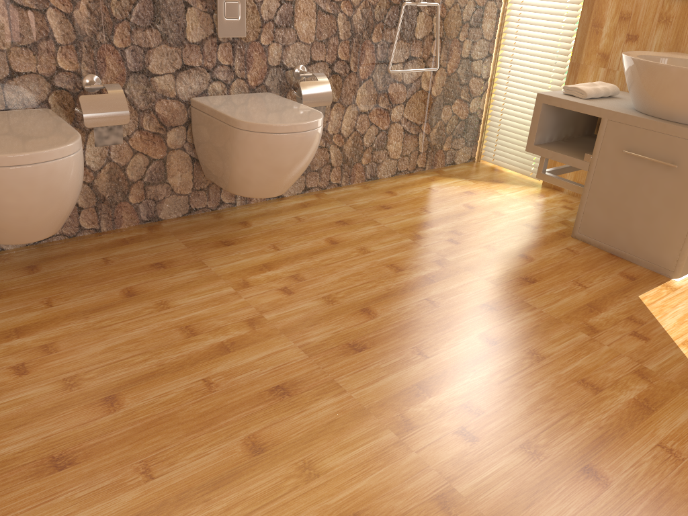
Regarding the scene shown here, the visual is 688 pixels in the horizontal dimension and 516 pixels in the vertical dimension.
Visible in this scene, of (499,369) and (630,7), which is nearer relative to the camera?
(499,369)

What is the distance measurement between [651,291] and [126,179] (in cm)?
205

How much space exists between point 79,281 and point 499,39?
2.52 metres

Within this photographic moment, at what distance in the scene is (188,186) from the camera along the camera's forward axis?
2.50m

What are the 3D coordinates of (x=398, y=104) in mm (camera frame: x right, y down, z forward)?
(279, -781, 3032)

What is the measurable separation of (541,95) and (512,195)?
0.62 metres

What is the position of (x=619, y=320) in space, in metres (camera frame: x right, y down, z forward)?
(0.94, 0.21, 2.03)

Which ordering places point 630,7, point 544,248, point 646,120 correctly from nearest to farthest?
point 646,120 → point 544,248 → point 630,7

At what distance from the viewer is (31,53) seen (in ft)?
6.43

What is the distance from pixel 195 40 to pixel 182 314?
1.08 m

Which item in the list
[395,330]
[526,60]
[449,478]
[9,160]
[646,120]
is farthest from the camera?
[526,60]

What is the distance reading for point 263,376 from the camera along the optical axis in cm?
163

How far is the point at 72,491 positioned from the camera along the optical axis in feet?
4.08

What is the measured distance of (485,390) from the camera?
5.39 feet

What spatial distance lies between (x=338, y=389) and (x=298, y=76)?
4.99 ft

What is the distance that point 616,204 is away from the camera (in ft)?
8.07

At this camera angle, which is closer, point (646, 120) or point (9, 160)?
point (9, 160)

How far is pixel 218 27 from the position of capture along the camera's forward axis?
2.29 meters

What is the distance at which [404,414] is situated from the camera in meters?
1.53

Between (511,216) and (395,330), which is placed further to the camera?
(511,216)

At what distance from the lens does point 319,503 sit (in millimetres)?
1259

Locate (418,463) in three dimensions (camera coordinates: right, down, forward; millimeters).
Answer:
(172, 477, 1380)

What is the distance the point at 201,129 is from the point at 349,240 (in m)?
0.73
